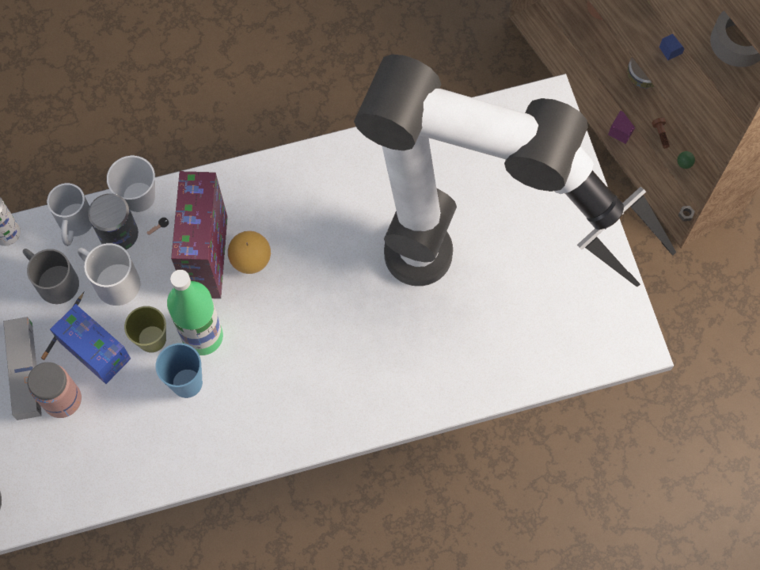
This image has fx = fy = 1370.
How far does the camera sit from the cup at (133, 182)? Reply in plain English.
In camera coordinates, the cup at (133, 182) has a depth of 2.61 meters.
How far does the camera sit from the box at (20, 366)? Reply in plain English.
In camera coordinates, the box at (20, 366) has a depth of 2.45 meters.
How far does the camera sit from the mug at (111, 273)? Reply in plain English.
In camera coordinates, the mug at (111, 273) has a depth of 2.55 meters.
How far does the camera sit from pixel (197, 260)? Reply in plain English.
In camera coordinates, pixel (197, 260) has a depth of 2.35 meters.
